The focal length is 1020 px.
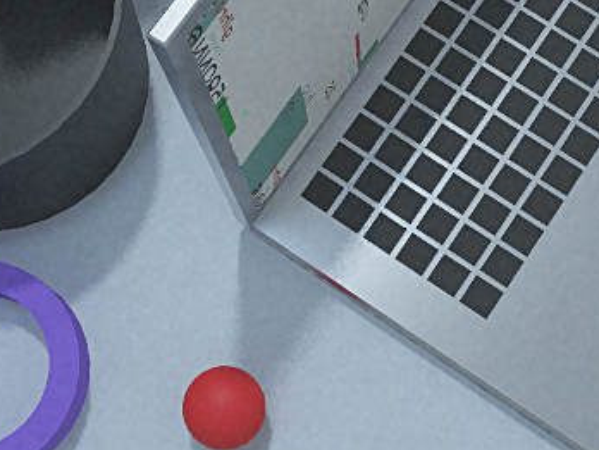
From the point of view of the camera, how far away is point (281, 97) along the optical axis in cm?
44.4

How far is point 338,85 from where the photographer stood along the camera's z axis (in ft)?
1.657

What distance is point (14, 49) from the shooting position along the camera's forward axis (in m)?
0.544

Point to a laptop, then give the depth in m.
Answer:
(517, 92), 0.526 m

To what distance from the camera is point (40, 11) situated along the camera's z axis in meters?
0.549

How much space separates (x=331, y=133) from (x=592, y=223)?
0.139m

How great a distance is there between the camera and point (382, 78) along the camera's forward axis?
1.737 feet

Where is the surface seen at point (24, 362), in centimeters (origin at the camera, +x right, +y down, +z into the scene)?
(-13.7, 6.9, 50.7)

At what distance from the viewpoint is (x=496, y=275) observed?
19.78 inches

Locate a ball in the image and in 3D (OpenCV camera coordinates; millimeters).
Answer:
[224,407], at (-34, 83, 461)

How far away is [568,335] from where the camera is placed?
0.496m

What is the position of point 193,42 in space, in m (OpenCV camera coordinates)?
(-0.035, -0.061, 0.341)

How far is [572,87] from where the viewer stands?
526 millimetres
